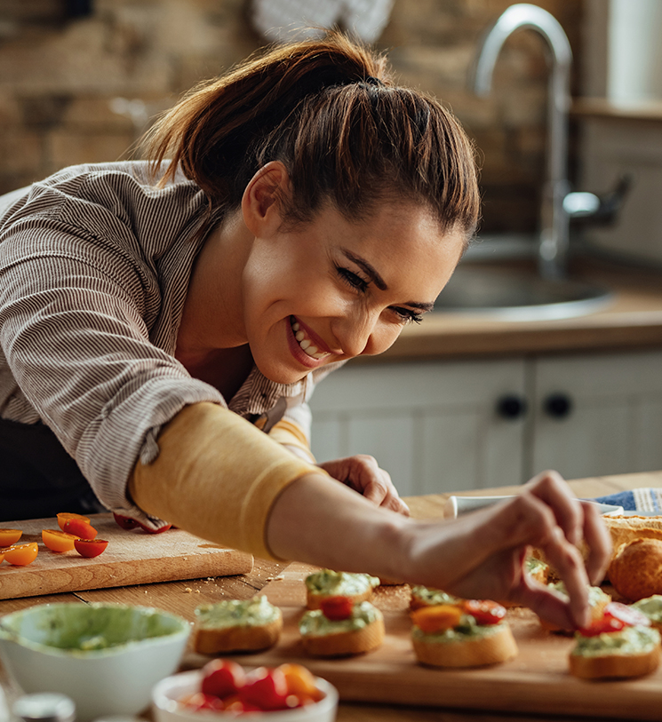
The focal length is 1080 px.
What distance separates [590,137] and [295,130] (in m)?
2.24

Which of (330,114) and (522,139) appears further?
(522,139)

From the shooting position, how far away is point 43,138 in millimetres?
2816

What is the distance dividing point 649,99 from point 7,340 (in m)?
2.65

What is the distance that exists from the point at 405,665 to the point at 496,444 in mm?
1571

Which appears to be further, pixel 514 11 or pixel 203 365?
pixel 514 11

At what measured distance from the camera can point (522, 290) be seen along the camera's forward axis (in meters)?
2.99

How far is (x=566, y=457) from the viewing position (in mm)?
2511

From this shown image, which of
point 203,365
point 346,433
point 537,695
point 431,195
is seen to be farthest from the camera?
point 346,433

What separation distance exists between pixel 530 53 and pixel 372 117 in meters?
2.16

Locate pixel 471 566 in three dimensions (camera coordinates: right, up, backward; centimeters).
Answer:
(11, -15, -81)

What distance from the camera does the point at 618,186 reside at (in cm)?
307

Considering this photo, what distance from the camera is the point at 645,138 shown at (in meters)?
3.04

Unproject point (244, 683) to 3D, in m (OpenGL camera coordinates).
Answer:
(-0.06, -0.22, -0.74)

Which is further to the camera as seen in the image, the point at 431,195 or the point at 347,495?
the point at 431,195

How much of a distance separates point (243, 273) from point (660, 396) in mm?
1557

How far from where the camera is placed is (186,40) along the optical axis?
2879mm

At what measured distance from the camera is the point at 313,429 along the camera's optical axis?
7.64 ft

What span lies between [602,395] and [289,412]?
1.14m

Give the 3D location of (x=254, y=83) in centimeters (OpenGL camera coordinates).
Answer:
(-9, 34, -131)

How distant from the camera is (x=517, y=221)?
3.29m

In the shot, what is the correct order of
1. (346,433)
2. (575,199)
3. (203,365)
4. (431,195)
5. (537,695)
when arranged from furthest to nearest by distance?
(575,199), (346,433), (203,365), (431,195), (537,695)

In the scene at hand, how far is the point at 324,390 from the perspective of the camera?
2325mm
